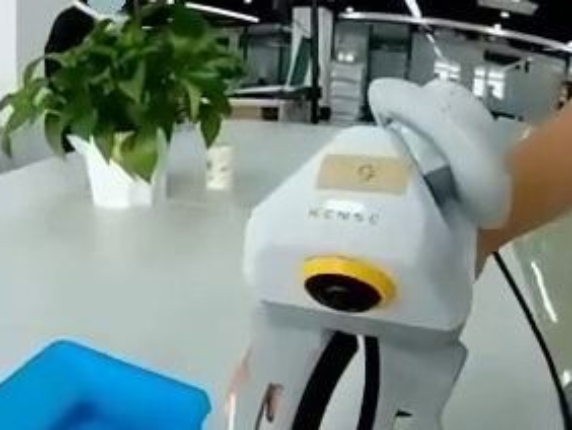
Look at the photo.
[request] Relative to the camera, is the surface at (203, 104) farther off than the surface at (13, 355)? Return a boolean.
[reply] true
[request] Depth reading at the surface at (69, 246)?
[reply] The camera is 52.4 centimetres from the surface at (69, 246).
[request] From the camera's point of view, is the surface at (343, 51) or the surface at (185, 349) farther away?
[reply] The surface at (343, 51) is further.
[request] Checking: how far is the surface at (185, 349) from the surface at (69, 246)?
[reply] Straight line: 29.4 centimetres.
